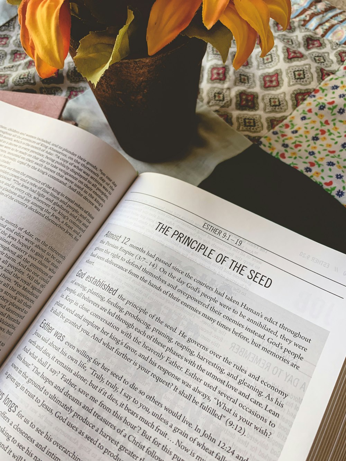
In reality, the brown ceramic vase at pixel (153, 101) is 0.105 m wide.
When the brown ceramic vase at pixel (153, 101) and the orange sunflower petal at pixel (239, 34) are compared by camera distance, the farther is the brown ceramic vase.
